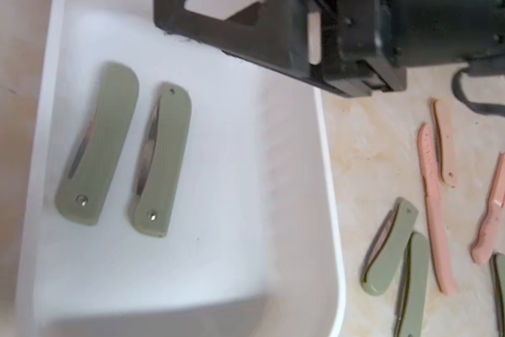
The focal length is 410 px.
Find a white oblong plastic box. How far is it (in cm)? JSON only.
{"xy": [199, 317], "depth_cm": 25.1}
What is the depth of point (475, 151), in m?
0.490
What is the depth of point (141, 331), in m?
0.231
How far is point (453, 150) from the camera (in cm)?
46.6
